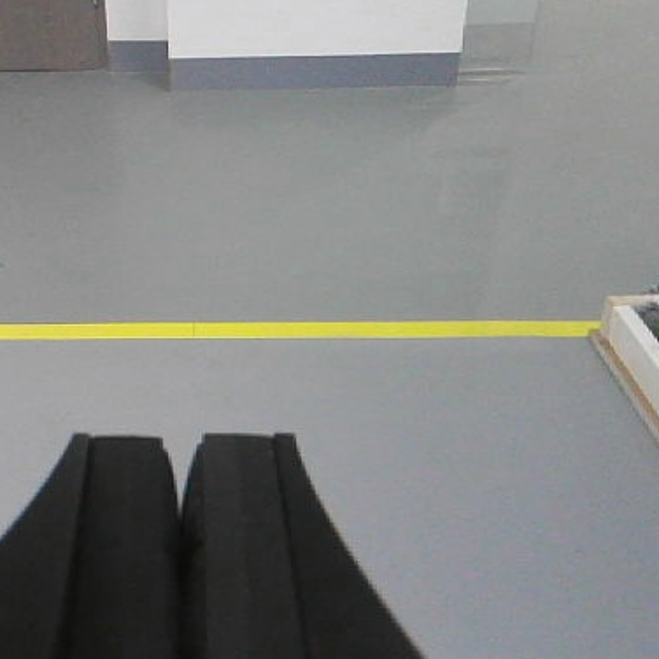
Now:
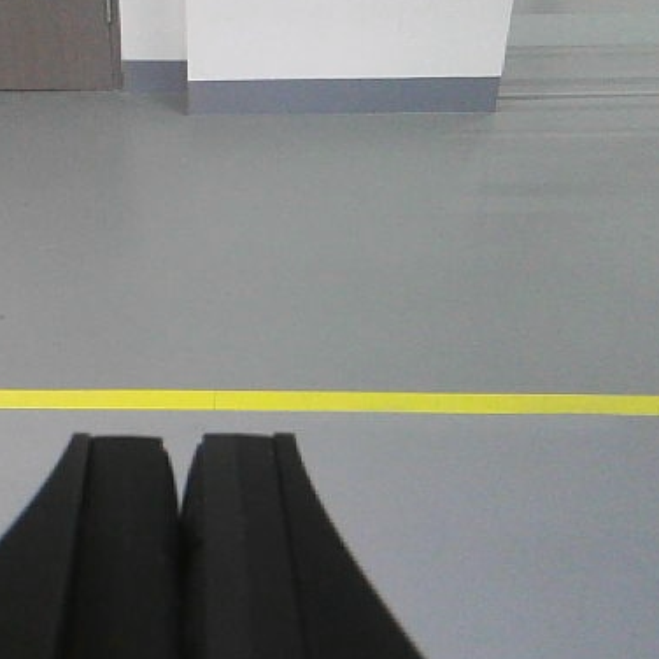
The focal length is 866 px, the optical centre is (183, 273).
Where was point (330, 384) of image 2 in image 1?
[296, 316]
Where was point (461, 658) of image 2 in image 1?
[401, 522]
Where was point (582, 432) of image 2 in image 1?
[516, 349]
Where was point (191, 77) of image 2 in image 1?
[173, 56]
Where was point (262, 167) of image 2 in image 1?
[238, 136]
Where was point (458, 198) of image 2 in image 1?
[418, 161]
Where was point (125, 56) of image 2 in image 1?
[110, 38]
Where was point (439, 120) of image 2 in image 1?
[403, 93]
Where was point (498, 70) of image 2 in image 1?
[458, 47]
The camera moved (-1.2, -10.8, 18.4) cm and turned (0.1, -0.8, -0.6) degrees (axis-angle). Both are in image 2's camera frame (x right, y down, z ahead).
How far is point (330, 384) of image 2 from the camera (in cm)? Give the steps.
In image 1: (296, 316)
Lens distortion: small
With the camera's turn undone = (296, 316) rotated by (-0.1, 0.8, 0.6) degrees = (308, 319)
Disparity in y = 319 - 384 = -65 px
Pixels from centre = 319 - 273 = 46 px
Depth = (focal length * move down - pixels from centre * move ahead) / disparity = (866 * (-10.8) - 46 * 18.4) / (-65) = (-9352.8 - 846.4) / (-65) = -10199.2 / (-65) = 156.9 cm
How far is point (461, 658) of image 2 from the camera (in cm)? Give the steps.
In image 1: (401, 522)
Lens distortion: small
With the camera's turn undone = (401, 522) rotated by (-0.1, 0.8, 0.6) degrees = (411, 527)
Disparity in y = 527 - 658 = -131 px
Pixels from centre = 527 - 273 = 254 px
Depth = (focal length * move down - pixels from centre * move ahead) / disparity = (866 * (-10.8) - 254 * 18.4) / (-131) = (-9352.8 - 4673.6) / (-131) = -14026.4 / (-131) = 107.1 cm
